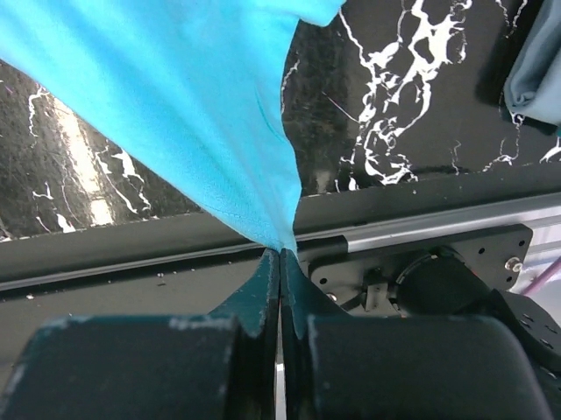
Question: Compared with point <337, 21>, is point <80, 366> closer to the camera? Answer yes or no.
Answer: Yes

Question: Distance of point <31, 101> relative to point <337, 21>? Answer in a sentence.
Answer: I get 0.171m.

Question: What's the distance from my viewpoint to point <412, 220>? Tell me briefly.
Answer: Looks like 0.283m.

Question: what depth is point <31, 101> at
Tell me briefly.
Answer: About 0.178m from the camera.

Question: How far away does point <233, 244> sit from the point where this was shot? Answer in a sentence.
Answer: It's about 0.258m away.

Question: How far is point <437, 281> from me, looking through this camera? Tell me briefly.
Answer: 0.251m or so.

Question: Not the pixel distance, the real one: how far is point <412, 220> from point <437, 281>? Answer in a sentence.
Answer: My estimate is 0.055m.

Question: Let me know the depth of point <294, 26>. Answer in a sentence.
Answer: It's 0.181m away.

